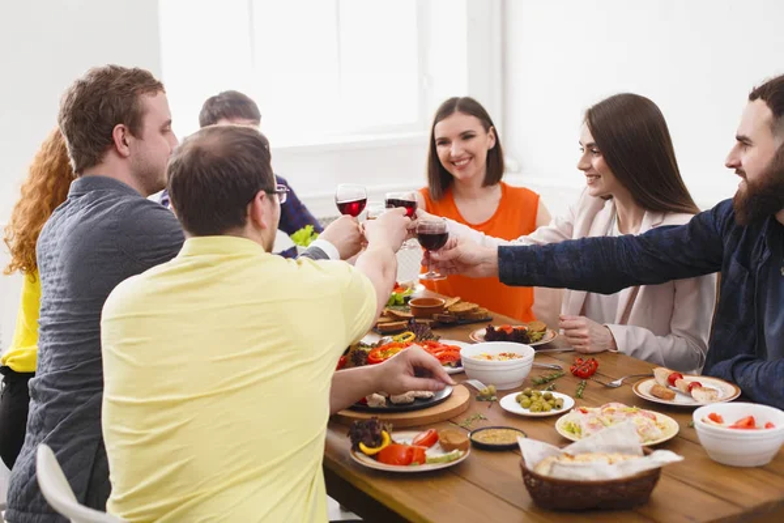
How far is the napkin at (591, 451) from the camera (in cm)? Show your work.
Endpoints: (529, 471), (667, 450)
Real span: about 24.4 cm
Span in the image = sqrt((667 - 529)^2 + (471 - 450)^2) = 140 px
Focal length: about 990 px
Depth = focal length * real span / span in the image = 990 * 24.4 / 140 = 172.5 cm
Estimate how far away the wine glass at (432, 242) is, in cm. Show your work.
Endpoints: (431, 219), (435, 279)
Real span: about 17.6 cm
Span in the image = sqrt((435 - 431)^2 + (279 - 219)^2) = 60 px
Depth = focal length * real span / span in the image = 990 * 17.6 / 60 = 290.4 cm
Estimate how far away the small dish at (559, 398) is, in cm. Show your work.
Endpoints: (499, 403), (574, 403)
Real span: about 17.0 cm
Span in the image = 574 - 499 = 75 px
Depth = focal length * real span / span in the image = 990 * 17.0 / 75 = 224.4 cm
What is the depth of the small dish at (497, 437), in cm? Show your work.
Endpoints: (469, 436), (526, 436)
Real span: about 11.7 cm
Span in the image = 526 - 469 = 57 px
Depth = focal length * real span / span in the image = 990 * 11.7 / 57 = 203.2 cm
